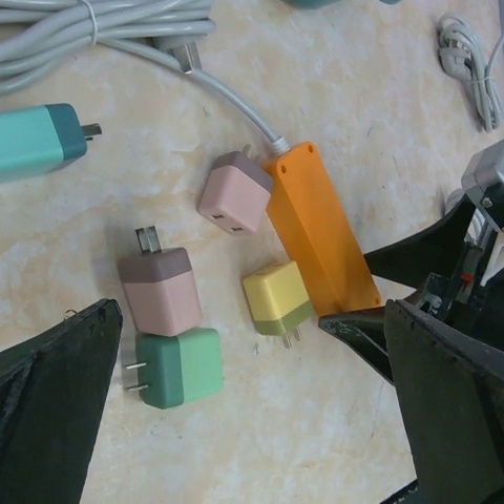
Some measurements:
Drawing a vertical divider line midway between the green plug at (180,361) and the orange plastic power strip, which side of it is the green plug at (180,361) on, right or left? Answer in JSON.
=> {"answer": "left"}
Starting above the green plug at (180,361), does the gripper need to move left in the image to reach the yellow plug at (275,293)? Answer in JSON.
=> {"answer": "no"}
